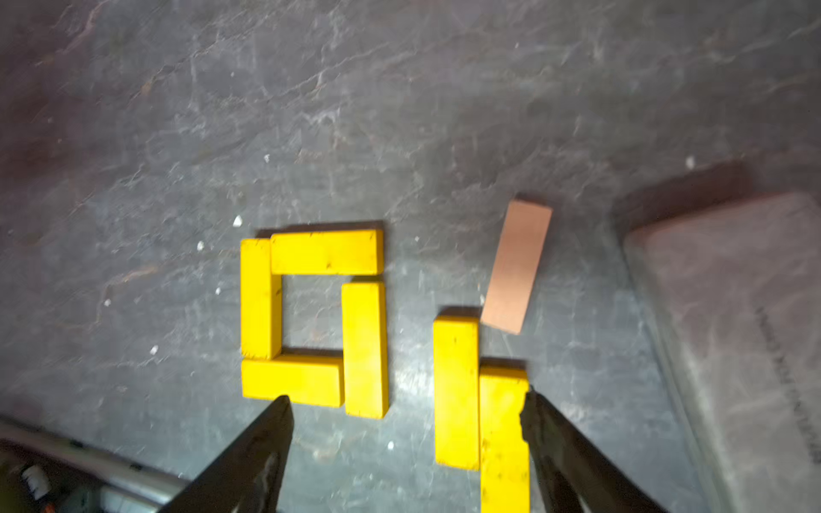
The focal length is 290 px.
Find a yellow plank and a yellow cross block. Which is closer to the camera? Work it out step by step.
Yellow plank: at (261, 285), depth ≈ 23.7 cm
Yellow cross block: at (363, 296), depth ≈ 21.0 cm
Compare the depths: 21.0 < 23.7
Answer: yellow cross block
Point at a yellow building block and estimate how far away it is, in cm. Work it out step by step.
Location: (454, 330)
Edges: (434, 393), (478, 393)
Apparent size = 478 - 434 = 44 px
True size ≈ 2.9 cm
Depth = focal length × true size / apparent size = 290 × 2.9 / 44 = 19.1 cm
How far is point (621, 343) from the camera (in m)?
0.178
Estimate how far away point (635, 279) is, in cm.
16.7
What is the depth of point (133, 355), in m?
0.300
